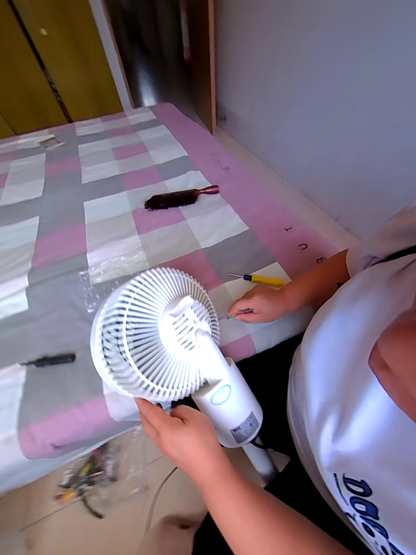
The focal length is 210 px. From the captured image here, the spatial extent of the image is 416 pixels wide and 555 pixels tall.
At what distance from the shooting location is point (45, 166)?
101.4 cm

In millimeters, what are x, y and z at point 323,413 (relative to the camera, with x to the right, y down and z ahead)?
(131, 154, 233)

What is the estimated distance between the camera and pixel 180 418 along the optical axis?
28.5 centimetres

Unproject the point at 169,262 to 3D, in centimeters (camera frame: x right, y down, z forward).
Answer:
(-11.2, -4.3, 60.0)

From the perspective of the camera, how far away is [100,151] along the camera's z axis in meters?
1.08

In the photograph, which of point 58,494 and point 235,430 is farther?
point 58,494

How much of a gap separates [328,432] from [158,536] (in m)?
0.63

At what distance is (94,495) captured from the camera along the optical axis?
0.60m

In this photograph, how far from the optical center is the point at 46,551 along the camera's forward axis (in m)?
0.55

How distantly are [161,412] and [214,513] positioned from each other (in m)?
0.12

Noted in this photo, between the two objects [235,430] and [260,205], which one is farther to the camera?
[260,205]

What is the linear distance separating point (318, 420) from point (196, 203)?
0.69m

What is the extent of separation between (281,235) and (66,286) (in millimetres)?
631

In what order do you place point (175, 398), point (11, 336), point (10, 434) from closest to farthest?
point (175, 398) → point (10, 434) → point (11, 336)

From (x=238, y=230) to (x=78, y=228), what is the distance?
563 millimetres

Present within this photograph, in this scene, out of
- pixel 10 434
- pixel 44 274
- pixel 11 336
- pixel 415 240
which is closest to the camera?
pixel 415 240

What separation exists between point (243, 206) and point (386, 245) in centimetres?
51.8

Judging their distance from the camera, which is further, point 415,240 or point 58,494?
point 58,494

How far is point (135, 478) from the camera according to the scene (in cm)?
62.9

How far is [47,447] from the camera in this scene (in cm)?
39.1

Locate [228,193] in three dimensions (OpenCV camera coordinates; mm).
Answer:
(78, -310, 762)

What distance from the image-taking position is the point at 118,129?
127.0 centimetres

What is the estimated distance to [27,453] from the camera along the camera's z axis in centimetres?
38.4
